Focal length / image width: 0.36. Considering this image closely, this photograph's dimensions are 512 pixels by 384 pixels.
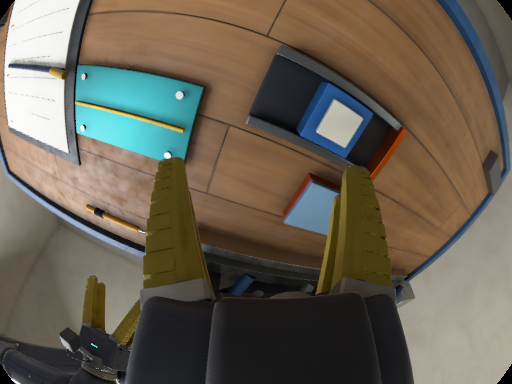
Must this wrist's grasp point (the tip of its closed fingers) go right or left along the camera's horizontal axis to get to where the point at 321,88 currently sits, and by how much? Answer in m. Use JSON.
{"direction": "right", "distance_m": 0.076}

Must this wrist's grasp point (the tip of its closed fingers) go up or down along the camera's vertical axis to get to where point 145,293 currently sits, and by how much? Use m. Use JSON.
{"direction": "down", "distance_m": 0.042}

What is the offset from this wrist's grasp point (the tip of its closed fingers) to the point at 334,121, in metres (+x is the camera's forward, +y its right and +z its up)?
(0.061, 0.091, 0.081)

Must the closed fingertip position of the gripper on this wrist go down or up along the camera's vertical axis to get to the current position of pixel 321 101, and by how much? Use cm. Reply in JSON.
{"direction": "up", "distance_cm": 10.3}

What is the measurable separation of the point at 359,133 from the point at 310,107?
0.078 meters

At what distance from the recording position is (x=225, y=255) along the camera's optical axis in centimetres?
39.8

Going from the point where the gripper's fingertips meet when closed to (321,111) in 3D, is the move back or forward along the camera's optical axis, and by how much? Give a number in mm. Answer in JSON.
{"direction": "forward", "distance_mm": 61}

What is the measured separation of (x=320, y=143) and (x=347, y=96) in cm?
7.4

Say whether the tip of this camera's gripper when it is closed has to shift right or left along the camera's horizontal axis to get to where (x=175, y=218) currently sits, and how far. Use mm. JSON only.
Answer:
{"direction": "left", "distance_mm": 45}

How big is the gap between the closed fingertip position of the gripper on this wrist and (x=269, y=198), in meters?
0.201

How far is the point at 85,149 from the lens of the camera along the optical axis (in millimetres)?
272

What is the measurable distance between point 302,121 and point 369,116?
96mm

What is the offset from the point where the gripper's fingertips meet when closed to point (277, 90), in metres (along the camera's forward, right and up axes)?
(0.072, 0.021, 0.125)

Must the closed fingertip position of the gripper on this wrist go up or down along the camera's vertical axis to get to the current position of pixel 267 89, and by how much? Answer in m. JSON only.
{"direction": "up", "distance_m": 0.126}

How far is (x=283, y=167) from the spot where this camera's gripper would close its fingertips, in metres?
0.166

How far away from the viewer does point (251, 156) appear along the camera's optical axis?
0.293 metres

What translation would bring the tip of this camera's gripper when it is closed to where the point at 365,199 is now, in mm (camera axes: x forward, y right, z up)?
(-51, 57, -12)

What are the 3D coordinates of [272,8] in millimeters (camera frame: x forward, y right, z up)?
(155, 21, 235)

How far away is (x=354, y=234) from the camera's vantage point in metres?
0.077

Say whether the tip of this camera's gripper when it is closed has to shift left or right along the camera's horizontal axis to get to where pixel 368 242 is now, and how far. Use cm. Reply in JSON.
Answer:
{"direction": "right", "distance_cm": 4.3}
